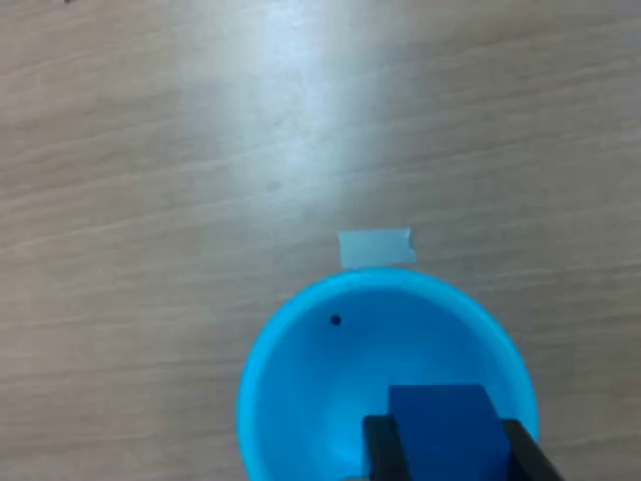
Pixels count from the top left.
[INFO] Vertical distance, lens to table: 28 centimetres
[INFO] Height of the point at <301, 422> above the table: 3 centimetres
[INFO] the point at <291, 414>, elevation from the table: 3 centimetres
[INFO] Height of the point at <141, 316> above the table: 0 centimetres
